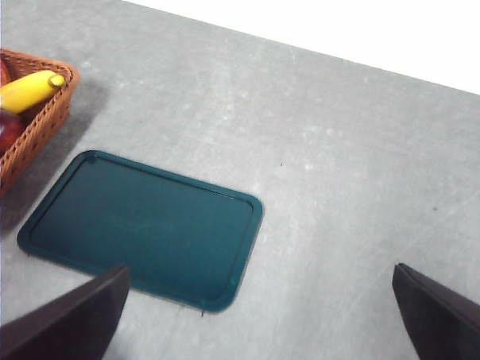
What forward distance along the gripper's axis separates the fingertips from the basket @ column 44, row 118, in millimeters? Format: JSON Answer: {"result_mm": 351}
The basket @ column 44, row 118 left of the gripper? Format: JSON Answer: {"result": true}
